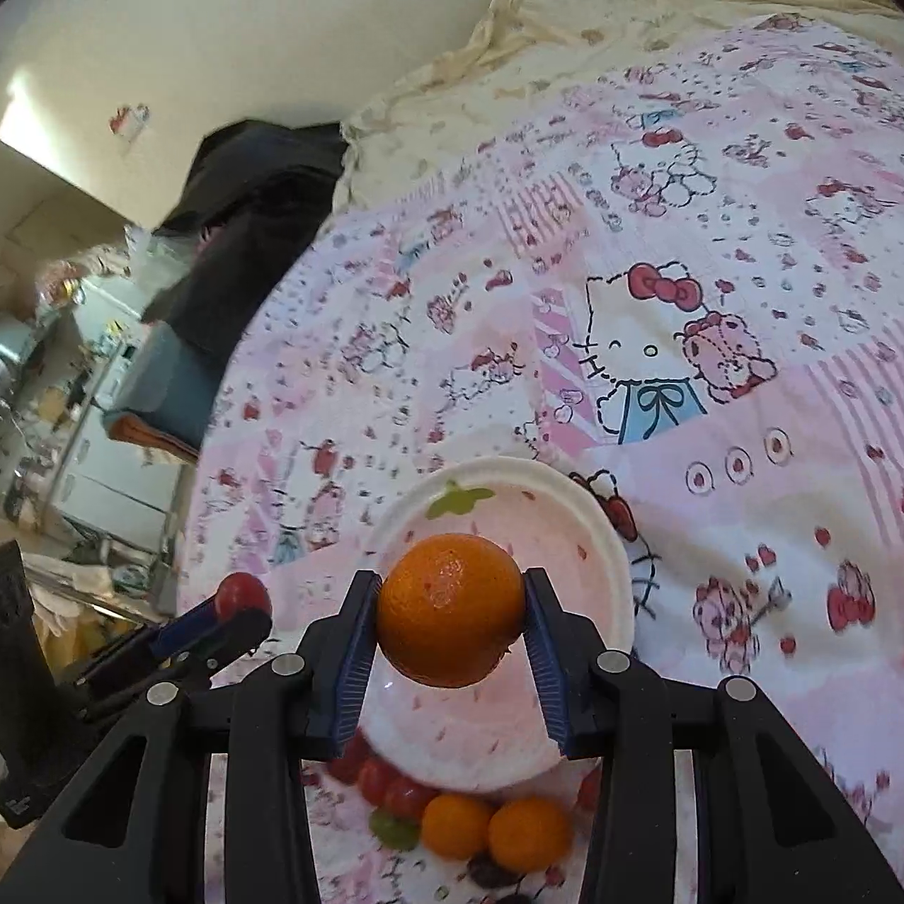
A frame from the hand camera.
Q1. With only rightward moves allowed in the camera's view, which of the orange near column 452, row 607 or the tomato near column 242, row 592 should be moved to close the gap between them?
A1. the tomato

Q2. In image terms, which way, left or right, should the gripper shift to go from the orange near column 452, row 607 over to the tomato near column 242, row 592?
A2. left

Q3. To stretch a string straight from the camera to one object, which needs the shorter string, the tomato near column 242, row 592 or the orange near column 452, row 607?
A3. the orange

